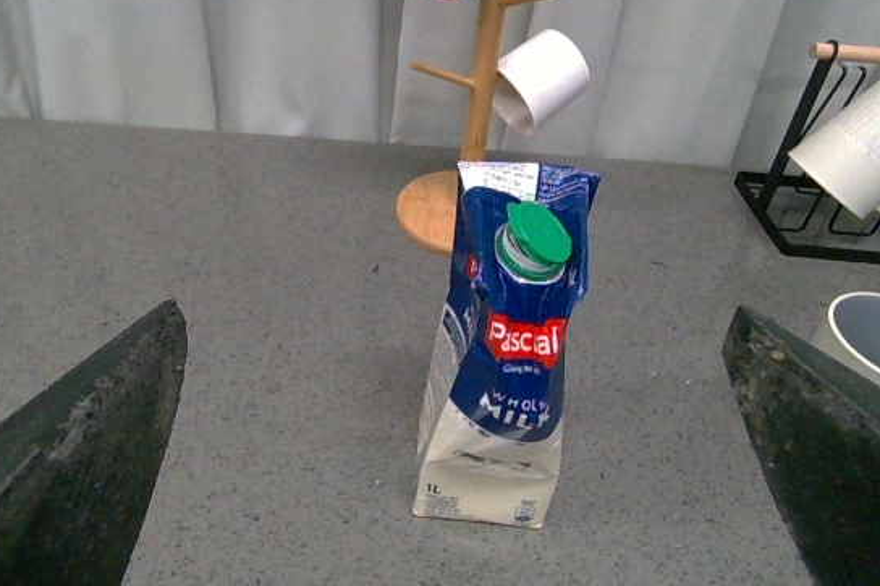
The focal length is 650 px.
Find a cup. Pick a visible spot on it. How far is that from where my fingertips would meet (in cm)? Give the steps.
Where the fingertips would meet: pixel (456, 325), depth ≈ 10.2 cm
Cup: pixel (544, 75), depth ≈ 52.7 cm
Forward = object depth - fingertip depth = 52.7 - 10.2 = 42.5 cm
Right of the fingertips ≈ 11.5 cm
Down from the fingertips ≈ -12.7 cm
Distance = √(forward² + right² + down²) = √(42.5² + 11.5² + (-12.7)²) = 45.8 cm
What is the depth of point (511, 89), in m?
0.559
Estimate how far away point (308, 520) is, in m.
0.361
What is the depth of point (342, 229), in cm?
59.1
